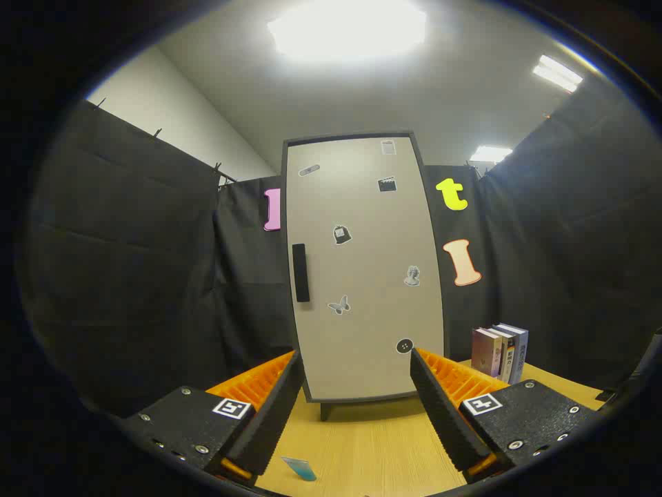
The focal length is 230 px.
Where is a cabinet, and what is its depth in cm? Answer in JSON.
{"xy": [363, 269], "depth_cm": 51.7}
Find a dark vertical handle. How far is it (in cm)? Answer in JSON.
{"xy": [301, 272], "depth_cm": 49.8}
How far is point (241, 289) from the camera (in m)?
1.20
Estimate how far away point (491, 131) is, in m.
2.15
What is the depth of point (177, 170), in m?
0.98
